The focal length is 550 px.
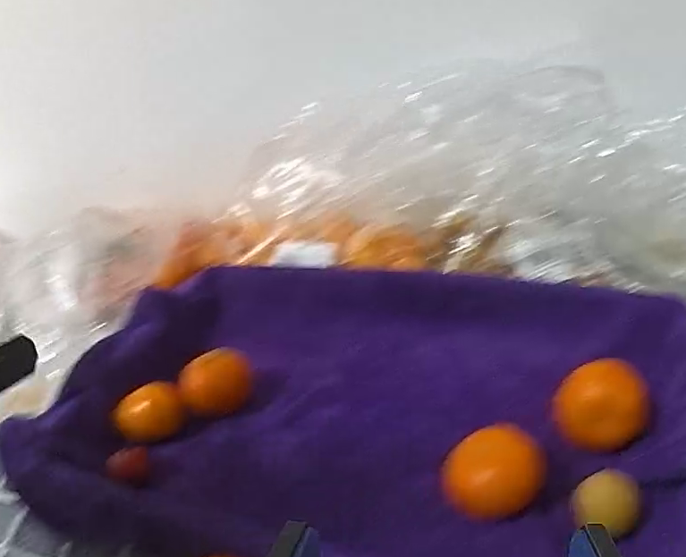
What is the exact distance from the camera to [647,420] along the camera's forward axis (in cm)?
23.0

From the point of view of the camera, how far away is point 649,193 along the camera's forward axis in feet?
1.15

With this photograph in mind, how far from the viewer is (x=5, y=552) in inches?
9.59

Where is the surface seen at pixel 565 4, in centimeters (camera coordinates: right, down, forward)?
(16.0, -22.7, 37.5)

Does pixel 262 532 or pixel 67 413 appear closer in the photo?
pixel 262 532

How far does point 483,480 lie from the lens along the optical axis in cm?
20.3

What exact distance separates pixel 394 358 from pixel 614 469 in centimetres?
14.7

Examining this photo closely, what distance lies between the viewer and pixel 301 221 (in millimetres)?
439

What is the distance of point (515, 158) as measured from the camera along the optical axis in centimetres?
39.7

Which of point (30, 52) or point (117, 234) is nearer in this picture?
point (117, 234)

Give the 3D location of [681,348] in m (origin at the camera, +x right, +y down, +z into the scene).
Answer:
(0.174, 0.030, 0.246)

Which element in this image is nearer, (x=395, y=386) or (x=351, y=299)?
(x=395, y=386)

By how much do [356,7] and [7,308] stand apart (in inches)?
14.62

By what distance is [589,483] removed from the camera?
0.19m

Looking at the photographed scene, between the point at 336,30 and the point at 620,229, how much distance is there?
280mm

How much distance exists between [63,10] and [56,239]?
0.26 m

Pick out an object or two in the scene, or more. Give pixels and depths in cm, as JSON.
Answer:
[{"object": "purple towel", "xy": [380, 358], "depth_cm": 33.0}]

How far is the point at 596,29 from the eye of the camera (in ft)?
1.24
